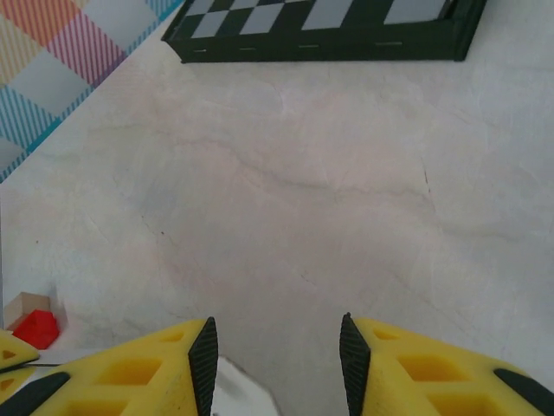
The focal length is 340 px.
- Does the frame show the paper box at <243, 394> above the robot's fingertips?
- no
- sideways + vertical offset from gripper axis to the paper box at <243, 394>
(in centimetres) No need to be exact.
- 2 centimetres to the left / 15 centimetres down
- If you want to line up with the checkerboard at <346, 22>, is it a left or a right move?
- right
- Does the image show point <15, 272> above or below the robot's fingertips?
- above
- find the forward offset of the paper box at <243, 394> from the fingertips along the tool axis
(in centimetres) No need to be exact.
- 9 centimetres
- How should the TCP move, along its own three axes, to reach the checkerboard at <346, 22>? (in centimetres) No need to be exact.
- 6 centimetres to the right / 9 centimetres up / 27 centimetres forward
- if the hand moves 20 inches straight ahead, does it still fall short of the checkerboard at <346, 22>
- no
